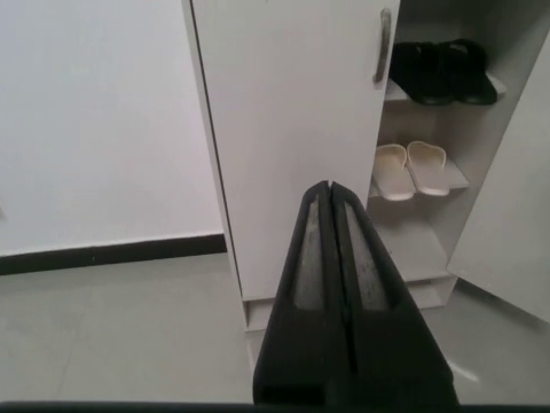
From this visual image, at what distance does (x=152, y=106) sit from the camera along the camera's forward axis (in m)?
0.849

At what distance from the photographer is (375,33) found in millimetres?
492

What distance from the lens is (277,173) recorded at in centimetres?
62.6

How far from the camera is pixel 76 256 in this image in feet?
3.684

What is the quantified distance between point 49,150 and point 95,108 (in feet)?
0.548

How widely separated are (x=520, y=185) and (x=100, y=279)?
110.5 cm

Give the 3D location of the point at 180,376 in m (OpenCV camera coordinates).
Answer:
(-0.229, 0.414, 0.916)

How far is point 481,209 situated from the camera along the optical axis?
2.482 ft

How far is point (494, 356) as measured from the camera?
914 millimetres

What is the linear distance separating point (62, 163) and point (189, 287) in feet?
1.504

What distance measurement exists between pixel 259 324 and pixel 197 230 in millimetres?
336

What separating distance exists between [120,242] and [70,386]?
384 mm

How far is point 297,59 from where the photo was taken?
500 millimetres

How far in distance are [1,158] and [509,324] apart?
4.405 feet

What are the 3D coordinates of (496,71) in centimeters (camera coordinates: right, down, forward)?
(41.9, -25.5, 68.1)

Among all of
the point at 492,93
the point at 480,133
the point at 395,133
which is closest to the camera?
the point at 492,93

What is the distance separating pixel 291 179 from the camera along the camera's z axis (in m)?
0.640

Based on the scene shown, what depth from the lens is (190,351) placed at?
959 millimetres

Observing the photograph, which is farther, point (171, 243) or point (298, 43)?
point (171, 243)

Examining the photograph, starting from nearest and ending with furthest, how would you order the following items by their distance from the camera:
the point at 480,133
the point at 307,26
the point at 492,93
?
the point at 307,26 → the point at 492,93 → the point at 480,133

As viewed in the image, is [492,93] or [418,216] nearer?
[492,93]

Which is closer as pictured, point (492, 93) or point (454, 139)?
point (492, 93)

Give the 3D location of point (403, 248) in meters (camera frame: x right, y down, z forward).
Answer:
(0.343, 0.111, 0.975)
